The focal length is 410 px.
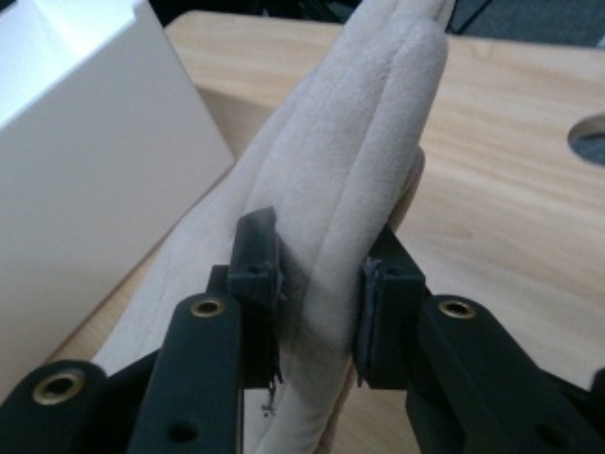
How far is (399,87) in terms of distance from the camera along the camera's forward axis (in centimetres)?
8.2

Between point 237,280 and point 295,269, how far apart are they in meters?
0.018

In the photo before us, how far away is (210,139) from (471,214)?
0.645 feet

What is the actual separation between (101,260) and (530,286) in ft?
0.893

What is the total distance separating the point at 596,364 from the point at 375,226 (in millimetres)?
178

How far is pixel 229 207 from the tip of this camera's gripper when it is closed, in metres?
0.028

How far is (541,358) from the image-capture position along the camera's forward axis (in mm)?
208

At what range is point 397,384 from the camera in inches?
3.29

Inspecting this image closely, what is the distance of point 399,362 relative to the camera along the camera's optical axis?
0.270 feet

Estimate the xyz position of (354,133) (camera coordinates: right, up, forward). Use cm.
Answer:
(1.0, 1.9, 8.4)

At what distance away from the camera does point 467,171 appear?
286 millimetres

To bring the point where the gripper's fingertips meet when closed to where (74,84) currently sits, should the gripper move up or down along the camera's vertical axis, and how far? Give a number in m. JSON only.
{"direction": "up", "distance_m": 0.092}

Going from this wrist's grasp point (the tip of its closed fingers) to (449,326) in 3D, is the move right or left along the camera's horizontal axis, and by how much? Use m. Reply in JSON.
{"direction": "right", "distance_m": 0.025}

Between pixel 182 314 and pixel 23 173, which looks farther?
pixel 23 173

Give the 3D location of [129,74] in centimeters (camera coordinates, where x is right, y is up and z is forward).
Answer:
(-10.9, 9.6, 25.0)

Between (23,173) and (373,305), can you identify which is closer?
(373,305)

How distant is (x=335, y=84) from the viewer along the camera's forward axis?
88 mm

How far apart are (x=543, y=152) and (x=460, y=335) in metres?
0.258

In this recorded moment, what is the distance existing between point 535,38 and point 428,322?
1511 mm

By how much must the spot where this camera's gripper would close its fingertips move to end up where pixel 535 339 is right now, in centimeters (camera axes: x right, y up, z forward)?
(11.6, -4.7, 10.1)

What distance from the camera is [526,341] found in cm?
21.4

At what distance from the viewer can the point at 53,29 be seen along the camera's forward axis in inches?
14.91

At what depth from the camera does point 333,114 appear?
0.085 m

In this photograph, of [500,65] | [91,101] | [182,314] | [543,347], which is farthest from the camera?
[500,65]

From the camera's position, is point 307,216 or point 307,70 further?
point 307,70

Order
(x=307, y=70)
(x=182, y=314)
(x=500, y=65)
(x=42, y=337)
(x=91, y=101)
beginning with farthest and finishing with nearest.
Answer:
(x=307, y=70) → (x=500, y=65) → (x=42, y=337) → (x=91, y=101) → (x=182, y=314)

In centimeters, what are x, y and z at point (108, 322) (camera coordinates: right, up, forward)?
(-14.2, -7.0, 28.8)
